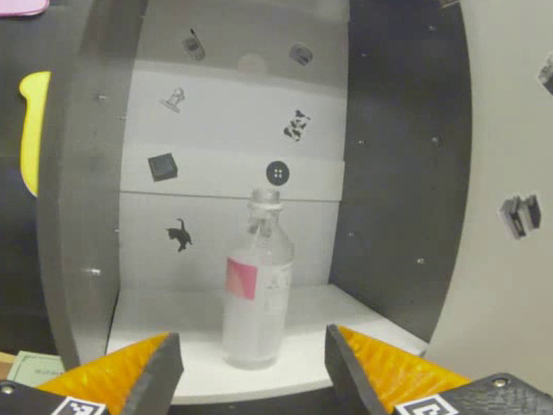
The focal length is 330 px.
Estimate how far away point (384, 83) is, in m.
0.444
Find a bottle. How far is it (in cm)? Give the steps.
Pixel: (261, 251)
Opposite edges: (227, 275), (291, 281)
Span in pixels = sqrt((291 - 227)^2 + (281 - 275)^2) = 64 px
Physical span ≈ 6.1 cm
Distance = focal length * physical span / span in pixels = 330 * 6.1 / 64 = 31.5 cm
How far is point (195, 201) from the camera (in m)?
0.467
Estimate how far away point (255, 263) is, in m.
0.290
